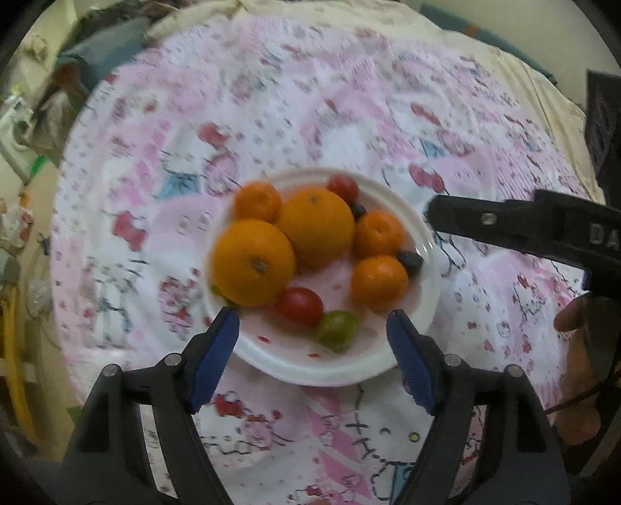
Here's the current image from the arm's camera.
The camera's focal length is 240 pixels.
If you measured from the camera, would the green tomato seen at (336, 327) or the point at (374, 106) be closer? The green tomato seen at (336, 327) is nearer.
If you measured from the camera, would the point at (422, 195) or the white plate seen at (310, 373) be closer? The white plate seen at (310, 373) is nearer.
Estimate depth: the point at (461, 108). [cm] It's 30.7 centimetres away.
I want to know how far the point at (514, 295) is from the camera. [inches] I'd say 7.4 inches.
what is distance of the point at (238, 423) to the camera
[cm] 14.0 centimetres.
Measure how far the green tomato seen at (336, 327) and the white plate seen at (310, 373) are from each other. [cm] The distance is about 3.7 centimetres.
